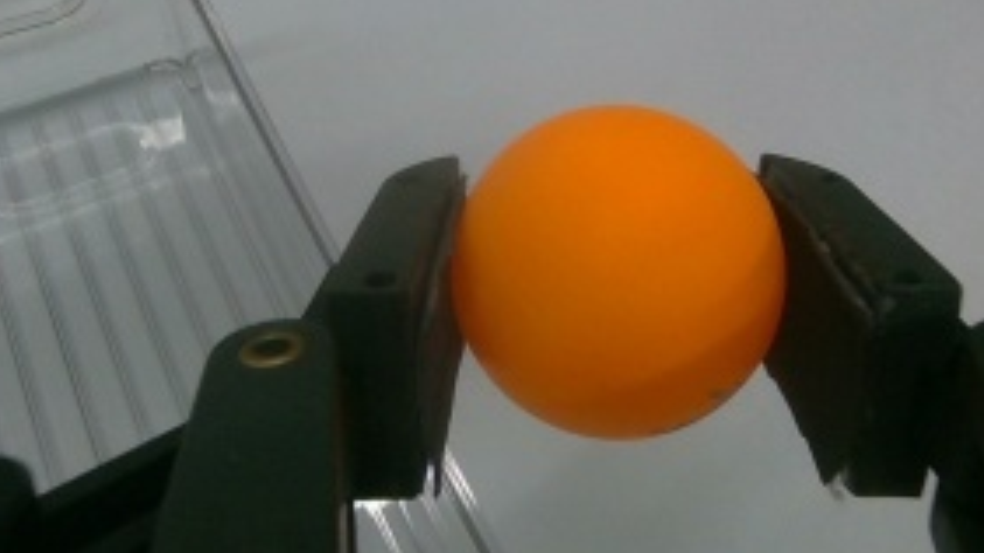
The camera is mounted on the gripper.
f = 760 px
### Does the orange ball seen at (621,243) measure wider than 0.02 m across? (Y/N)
Y.

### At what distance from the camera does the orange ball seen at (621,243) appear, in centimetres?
It's about 7 cm away.

